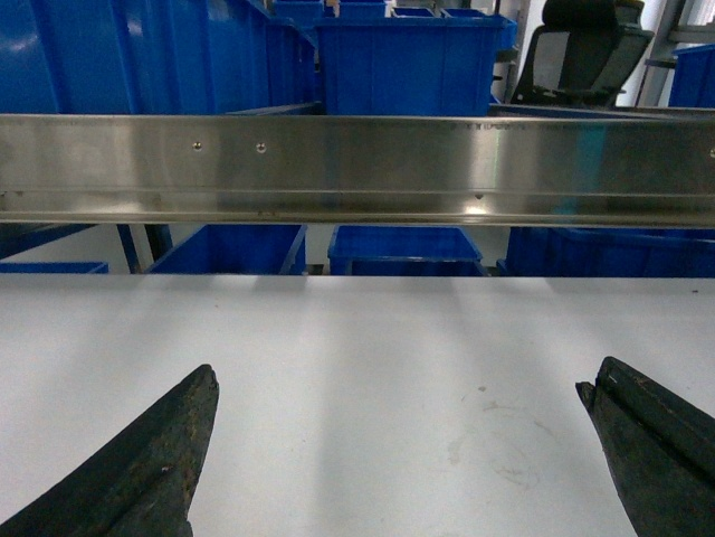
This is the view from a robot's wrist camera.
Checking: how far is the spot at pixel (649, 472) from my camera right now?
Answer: 8.4 cm
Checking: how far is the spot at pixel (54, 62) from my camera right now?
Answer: 38.4 cm
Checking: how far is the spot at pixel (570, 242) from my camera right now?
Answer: 79.7 cm
